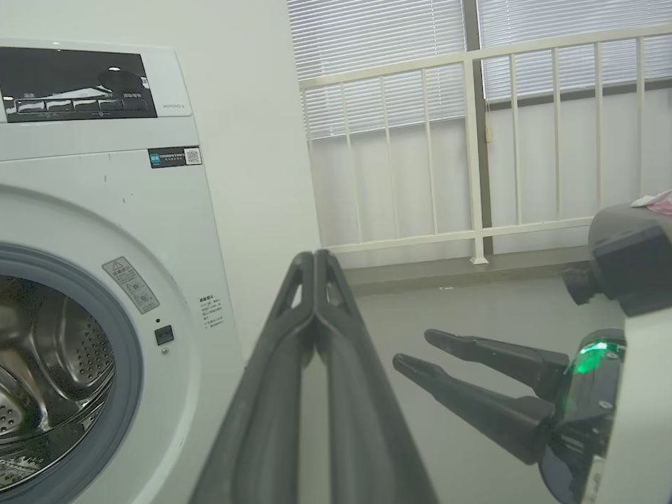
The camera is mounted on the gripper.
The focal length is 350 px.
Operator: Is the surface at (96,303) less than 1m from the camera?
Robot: Yes.
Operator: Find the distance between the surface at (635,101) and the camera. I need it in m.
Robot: 1.665m.
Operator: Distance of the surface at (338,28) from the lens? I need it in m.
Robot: 1.631m.
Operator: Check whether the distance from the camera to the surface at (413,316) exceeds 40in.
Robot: Yes.
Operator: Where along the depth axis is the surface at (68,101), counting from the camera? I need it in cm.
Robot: 37.1cm.
